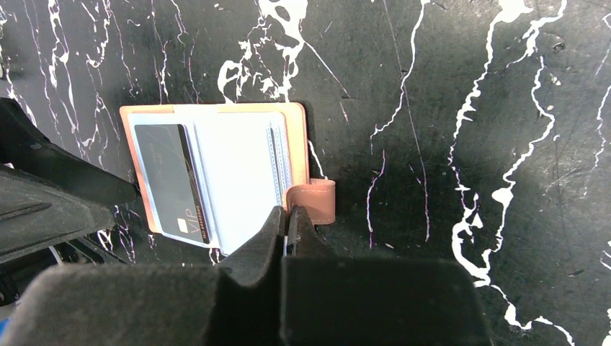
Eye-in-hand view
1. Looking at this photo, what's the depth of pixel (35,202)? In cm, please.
The depth is 18.1 centimetres.
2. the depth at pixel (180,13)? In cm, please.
It's 18.0 centimetres away.
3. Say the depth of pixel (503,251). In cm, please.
Pixel (503,251) sits about 13.1 centimetres away.
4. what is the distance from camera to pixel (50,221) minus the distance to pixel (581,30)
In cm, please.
About 8.7 centimetres further away.
